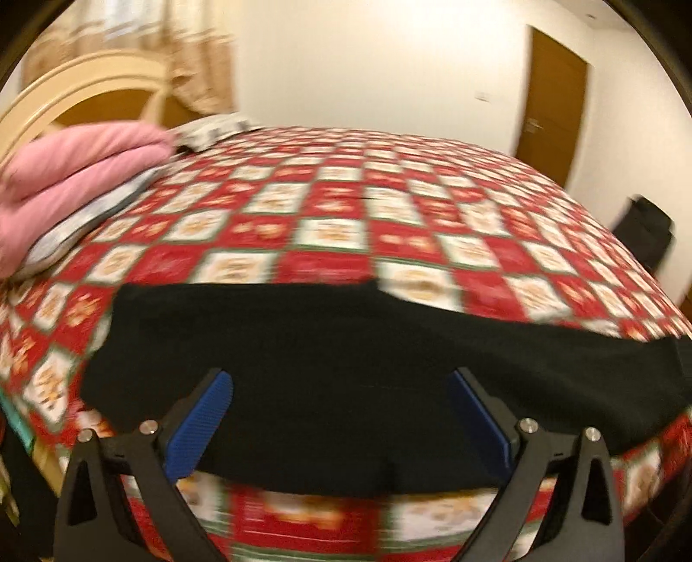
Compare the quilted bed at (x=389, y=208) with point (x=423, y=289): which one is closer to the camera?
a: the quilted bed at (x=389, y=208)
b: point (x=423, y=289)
b: point (x=423, y=289)
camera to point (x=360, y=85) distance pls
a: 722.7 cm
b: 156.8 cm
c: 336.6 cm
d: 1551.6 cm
b: 156.8 cm
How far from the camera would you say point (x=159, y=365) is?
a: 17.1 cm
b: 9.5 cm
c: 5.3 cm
a: 17.1 cm
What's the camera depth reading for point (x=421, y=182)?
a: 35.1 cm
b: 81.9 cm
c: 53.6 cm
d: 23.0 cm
c: 53.6 cm
